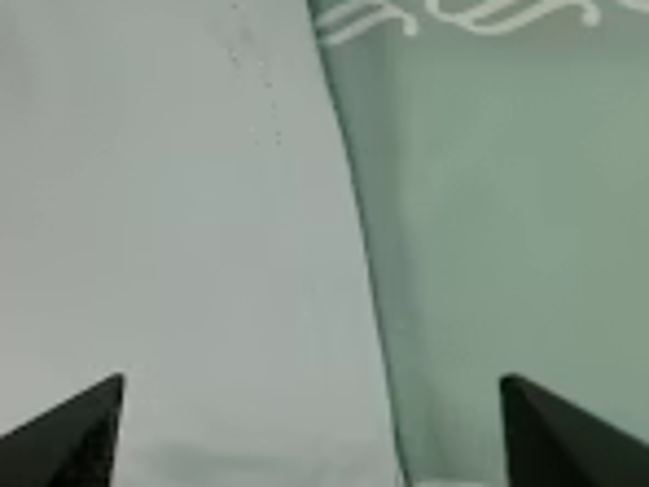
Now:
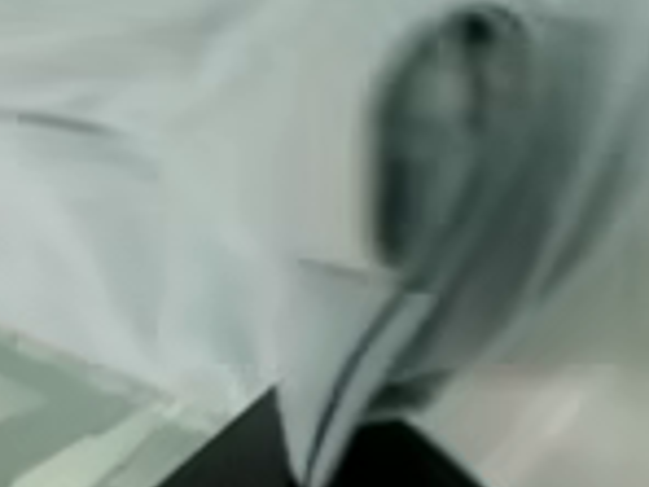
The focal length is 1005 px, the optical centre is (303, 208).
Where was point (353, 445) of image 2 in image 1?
on the gripper
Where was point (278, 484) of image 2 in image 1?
on the gripper
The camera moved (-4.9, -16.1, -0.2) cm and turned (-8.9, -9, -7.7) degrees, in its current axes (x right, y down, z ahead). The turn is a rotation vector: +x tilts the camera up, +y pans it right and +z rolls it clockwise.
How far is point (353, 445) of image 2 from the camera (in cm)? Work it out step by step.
Same point in image 1: it moves with the camera, so can't triangulate
Depth ≈ 15.9 cm
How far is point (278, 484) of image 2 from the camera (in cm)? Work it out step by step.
Same point in image 1: it moves with the camera, so can't triangulate
Depth ≈ 14.6 cm
